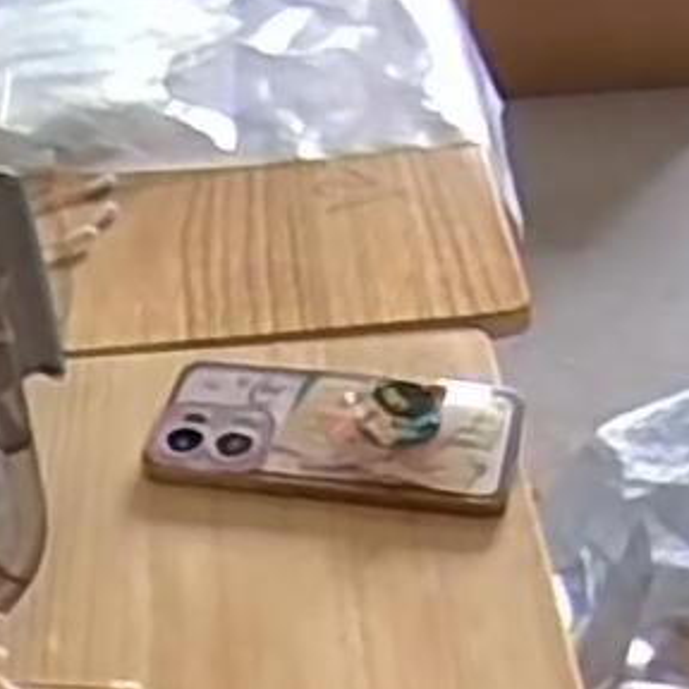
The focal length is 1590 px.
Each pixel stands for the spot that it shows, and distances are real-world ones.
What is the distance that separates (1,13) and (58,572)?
1.772 ft

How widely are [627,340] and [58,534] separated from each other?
3.737 ft

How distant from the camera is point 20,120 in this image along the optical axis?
3.180 ft

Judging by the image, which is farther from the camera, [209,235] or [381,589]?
[209,235]

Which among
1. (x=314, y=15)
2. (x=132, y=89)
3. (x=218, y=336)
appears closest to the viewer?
(x=218, y=336)

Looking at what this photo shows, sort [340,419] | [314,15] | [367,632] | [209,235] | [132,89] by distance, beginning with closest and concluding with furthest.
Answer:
[367,632] → [340,419] → [209,235] → [132,89] → [314,15]

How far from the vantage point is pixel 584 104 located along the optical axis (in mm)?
2049

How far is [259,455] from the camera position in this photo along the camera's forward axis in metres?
0.71

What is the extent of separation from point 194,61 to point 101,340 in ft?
1.01

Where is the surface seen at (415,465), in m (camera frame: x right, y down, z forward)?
(0.031, 0.053, 0.701)

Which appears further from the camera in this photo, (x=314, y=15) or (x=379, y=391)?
(x=314, y=15)

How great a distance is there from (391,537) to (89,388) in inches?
7.23

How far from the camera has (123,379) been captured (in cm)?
77.8

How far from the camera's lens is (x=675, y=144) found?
2123 millimetres

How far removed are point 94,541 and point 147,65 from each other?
0.45 metres

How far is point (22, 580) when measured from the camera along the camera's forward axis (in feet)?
2.10

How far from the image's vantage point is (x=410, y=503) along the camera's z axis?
0.69m

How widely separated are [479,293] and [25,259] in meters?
0.28

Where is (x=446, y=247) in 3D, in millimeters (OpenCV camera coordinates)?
(55, -52, 851)

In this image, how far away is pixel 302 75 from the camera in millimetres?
1045

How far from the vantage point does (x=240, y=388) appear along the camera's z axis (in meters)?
0.76

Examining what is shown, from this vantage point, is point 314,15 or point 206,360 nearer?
point 206,360

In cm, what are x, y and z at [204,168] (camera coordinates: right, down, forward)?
(-8.5, -10.7, 96.0)
